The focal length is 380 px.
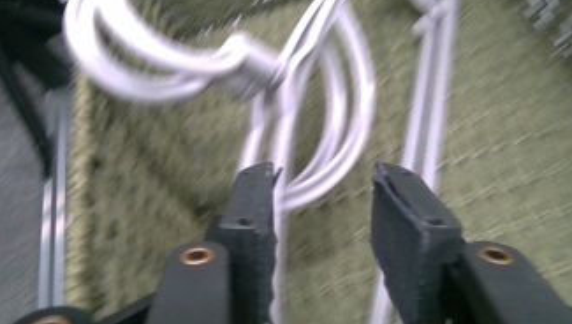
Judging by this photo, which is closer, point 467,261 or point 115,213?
point 467,261

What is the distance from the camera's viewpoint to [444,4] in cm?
26.4

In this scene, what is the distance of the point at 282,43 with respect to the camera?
297 mm

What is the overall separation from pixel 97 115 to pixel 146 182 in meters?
0.041

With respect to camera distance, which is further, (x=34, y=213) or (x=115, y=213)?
(x=34, y=213)

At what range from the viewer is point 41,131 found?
1.023 metres

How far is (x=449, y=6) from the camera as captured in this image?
26.4 centimetres

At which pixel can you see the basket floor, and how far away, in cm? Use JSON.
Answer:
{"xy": [527, 138], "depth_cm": 22.6}

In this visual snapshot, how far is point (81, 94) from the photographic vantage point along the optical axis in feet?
0.481

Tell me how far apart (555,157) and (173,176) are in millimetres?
219

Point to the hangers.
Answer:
[300, 74]

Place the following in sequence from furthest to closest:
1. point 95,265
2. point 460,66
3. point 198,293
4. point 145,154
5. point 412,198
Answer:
point 460,66
point 145,154
point 95,265
point 412,198
point 198,293

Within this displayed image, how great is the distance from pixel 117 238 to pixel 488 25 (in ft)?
0.893

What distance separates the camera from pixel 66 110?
1.114m

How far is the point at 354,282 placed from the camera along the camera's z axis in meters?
0.208

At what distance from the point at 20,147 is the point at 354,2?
1.121m

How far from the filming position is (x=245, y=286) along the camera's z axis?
78 millimetres

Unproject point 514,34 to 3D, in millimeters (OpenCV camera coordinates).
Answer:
(156, -87, 261)

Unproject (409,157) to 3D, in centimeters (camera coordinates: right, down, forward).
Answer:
(7.5, -0.3, 23.3)
